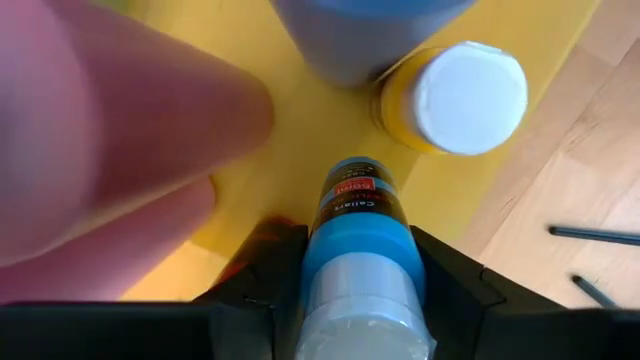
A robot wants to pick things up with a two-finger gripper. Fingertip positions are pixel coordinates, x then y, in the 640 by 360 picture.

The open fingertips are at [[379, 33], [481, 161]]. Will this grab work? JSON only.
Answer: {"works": false, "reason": "blocked"}

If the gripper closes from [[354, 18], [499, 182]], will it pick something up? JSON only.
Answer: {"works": false, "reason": "blocked"}

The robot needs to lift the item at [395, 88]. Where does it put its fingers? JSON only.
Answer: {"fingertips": [[426, 11], [437, 179]]}

